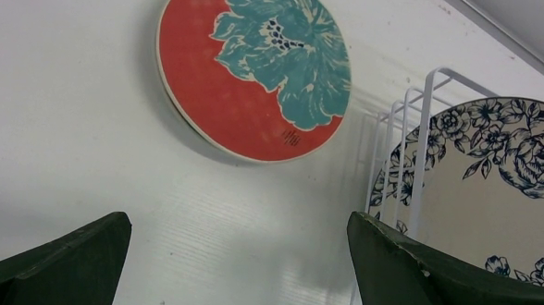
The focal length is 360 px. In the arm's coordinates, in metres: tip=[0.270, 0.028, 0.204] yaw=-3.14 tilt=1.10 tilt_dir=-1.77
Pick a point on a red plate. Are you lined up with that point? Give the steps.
Red plate: at (253, 60)
Where the gripper would land if lowered straight down: (163, 234)
Gap right in the image ≈ 0.079 m
Gap up in the image ≈ 0.178 m
Image right, in the arm's axes = (cos(yaw), sin(yaw)) = (cos(-3.14), sin(-3.14)) = (-1.000, -0.002)
Image up, in the arm's axes = (-sin(yaw), cos(yaw)) = (0.002, -1.000)
Move = gap right · image right + gap up · image up = 0.079 · (-1.000, -0.002) + 0.178 · (0.002, -1.000) = (-0.079, -0.178) m
Target = tip + move = (0.270, 0.028) + (-0.079, -0.178) = (0.191, -0.150) m
Distance to move = √((-0.079)² + (-0.178)²) = 0.195 m
Lined up (within 0.02 m)? 0.195 ≥ 0.02, so no
